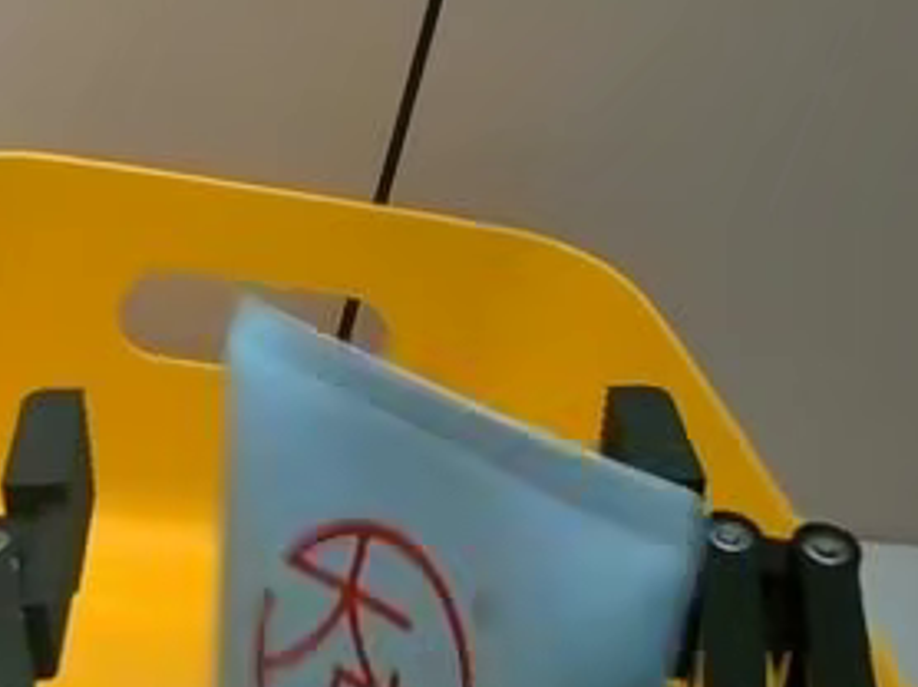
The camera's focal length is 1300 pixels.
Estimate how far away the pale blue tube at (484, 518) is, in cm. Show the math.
Real size ≈ 5.6 cm
Endpoints: (222, 502), (694, 532)
Size in pixels = √((694 − 222)² + (532 − 502)²) = 473 px
Distance from the camera = focal length × real size / size in pixels = 1300 × 5.6 / 473 = 15.4 cm
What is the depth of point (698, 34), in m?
0.39
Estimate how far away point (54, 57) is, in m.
0.37
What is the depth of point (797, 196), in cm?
41.7
